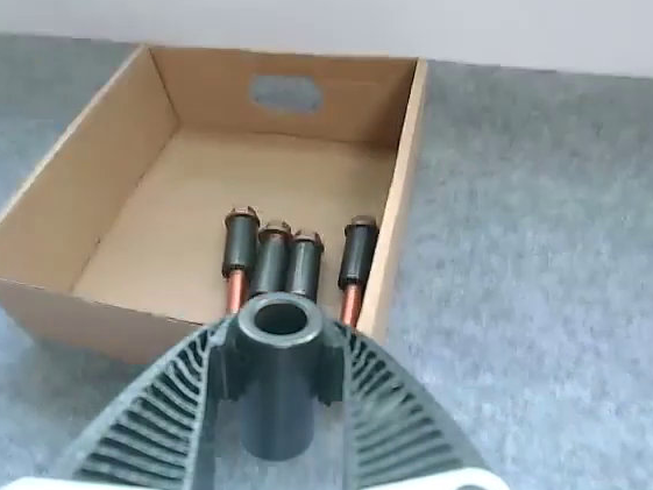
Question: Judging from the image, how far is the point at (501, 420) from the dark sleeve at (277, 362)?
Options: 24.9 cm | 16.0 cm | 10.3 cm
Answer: 16.0 cm

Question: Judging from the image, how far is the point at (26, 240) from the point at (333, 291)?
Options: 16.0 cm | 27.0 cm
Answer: 16.0 cm

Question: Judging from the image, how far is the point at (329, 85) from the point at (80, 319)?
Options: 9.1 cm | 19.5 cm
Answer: 19.5 cm

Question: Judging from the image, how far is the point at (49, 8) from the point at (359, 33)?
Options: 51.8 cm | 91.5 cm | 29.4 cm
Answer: 29.4 cm

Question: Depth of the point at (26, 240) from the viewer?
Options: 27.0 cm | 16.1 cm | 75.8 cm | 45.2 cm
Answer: 27.0 cm

